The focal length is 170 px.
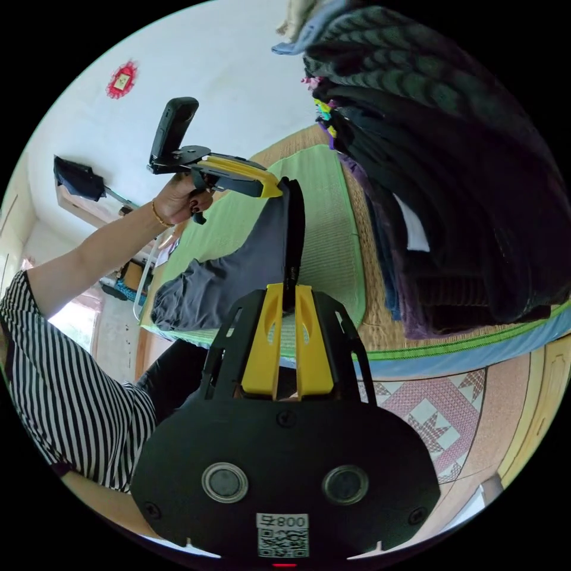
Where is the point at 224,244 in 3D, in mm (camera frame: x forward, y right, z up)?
(785, -323, 229)

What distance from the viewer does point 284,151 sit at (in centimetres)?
83.9

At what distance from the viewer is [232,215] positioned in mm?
853

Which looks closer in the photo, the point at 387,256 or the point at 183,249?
the point at 387,256

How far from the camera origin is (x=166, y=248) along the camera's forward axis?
142.4 centimetres

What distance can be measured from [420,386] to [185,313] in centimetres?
140.1

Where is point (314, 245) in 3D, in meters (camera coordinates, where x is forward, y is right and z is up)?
(0.489, 0.078, 0.134)

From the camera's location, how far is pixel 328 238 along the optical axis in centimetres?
47.2

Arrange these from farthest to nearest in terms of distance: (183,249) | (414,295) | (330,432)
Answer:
(183,249) > (414,295) > (330,432)

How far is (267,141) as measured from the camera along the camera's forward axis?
0.946 m

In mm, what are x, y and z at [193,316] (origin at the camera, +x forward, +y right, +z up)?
(676, -432, -117)

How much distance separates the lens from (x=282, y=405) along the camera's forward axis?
49mm

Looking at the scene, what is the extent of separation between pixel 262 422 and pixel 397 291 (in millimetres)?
341

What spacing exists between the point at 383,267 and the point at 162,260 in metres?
1.872

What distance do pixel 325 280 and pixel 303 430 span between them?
410 millimetres

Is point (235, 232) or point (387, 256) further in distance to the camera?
point (235, 232)

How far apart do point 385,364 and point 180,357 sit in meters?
0.928

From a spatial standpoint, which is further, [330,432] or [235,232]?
[235,232]

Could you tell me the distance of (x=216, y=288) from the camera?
0.636 metres

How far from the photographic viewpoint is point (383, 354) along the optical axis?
30.6cm

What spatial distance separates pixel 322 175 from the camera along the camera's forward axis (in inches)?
22.95

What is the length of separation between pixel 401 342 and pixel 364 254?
0.229 metres

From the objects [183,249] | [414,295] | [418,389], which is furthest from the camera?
[183,249]
